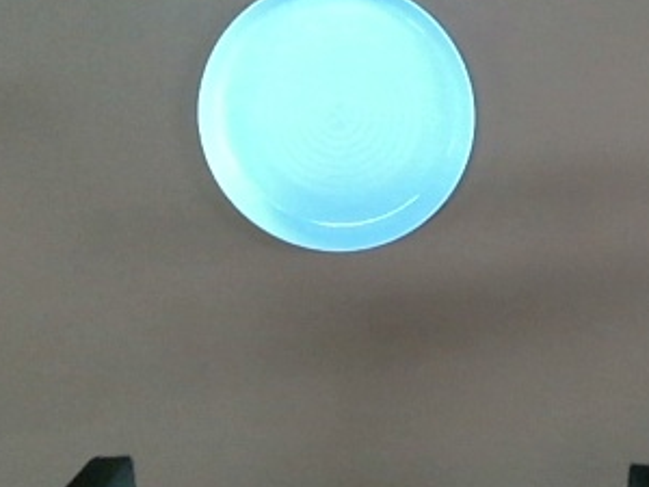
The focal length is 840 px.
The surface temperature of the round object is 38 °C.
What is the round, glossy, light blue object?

It looks like a plate.

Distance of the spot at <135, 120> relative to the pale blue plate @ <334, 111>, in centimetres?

13.7

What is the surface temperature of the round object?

38 °C

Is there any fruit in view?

No, there isn't any.

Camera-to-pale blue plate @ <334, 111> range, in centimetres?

57.5

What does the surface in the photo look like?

It is a plain, flat, greyish-brown surface.

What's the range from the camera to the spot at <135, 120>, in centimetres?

59.5

